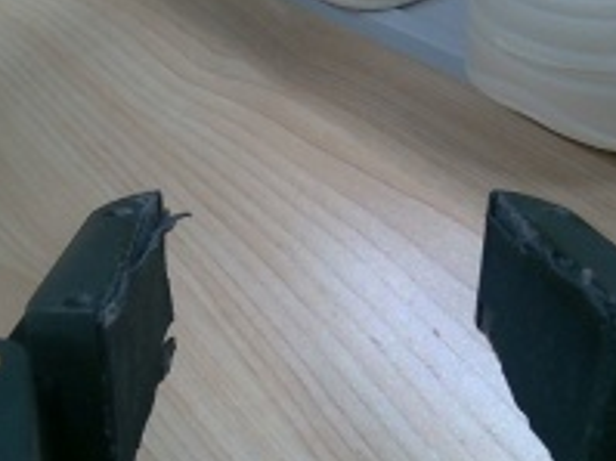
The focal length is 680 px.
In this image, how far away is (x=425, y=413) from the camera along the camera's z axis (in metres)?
0.185

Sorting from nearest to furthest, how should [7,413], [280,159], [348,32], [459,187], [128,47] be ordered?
1. [7,413]
2. [459,187]
3. [280,159]
4. [348,32]
5. [128,47]

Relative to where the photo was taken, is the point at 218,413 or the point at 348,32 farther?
the point at 348,32

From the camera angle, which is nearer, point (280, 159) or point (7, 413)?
point (7, 413)

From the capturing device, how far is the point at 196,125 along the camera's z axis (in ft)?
0.883

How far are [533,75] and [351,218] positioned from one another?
2.91 inches

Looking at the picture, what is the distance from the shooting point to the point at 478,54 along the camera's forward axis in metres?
0.198

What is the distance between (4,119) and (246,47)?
12.0cm

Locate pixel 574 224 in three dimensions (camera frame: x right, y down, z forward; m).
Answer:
(0.035, -0.001, 0.091)

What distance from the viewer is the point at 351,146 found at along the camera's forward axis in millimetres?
242

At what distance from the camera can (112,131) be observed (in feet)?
0.920

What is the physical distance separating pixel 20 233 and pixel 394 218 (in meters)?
0.148

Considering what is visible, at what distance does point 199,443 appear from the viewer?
195 mm

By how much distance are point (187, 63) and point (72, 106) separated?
0.056 m

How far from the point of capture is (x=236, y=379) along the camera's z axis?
0.204 meters

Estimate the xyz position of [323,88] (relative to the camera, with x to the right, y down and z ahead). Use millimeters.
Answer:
(6, -56, 262)

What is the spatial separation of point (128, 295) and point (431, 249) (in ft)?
0.480

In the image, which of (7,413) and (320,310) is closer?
(7,413)

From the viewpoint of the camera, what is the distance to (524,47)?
0.583 feet

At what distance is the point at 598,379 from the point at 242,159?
0.191 meters

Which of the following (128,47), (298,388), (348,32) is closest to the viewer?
(298,388)

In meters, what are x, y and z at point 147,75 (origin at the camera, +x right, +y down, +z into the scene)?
(-0.072, -0.069, 0.295)

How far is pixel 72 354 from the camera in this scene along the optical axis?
70 mm
